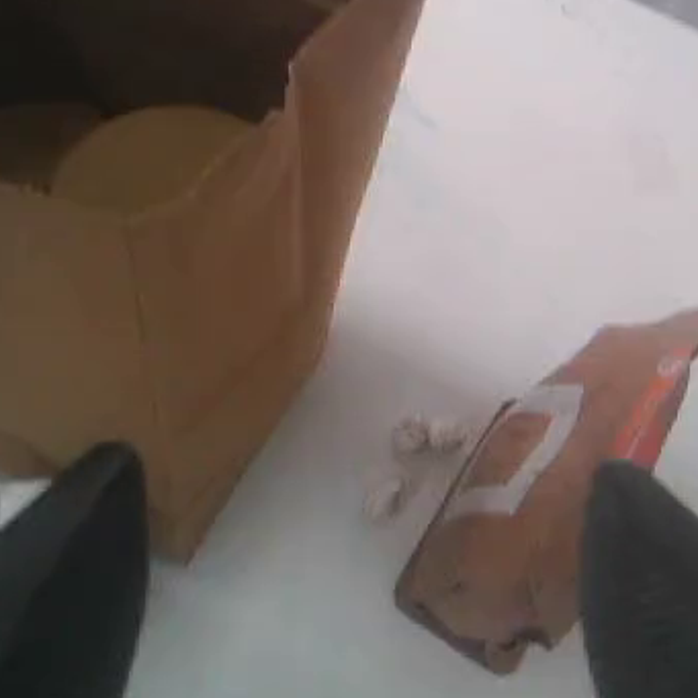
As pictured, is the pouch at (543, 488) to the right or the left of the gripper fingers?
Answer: Right.
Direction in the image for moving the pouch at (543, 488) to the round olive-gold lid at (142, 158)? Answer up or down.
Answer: Up.
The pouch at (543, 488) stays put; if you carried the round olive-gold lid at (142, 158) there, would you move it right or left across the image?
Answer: Right.
